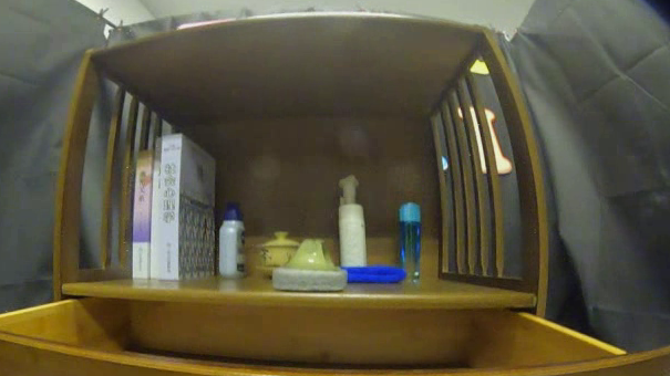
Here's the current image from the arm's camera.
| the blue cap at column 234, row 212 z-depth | 22.9 inches. |
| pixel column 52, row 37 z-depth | 38.2 inches. |
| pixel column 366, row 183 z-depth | 28.8 inches. |
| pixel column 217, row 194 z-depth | 28.1 inches. |
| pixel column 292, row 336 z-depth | 16.1 inches. |
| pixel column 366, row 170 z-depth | 29.1 inches. |
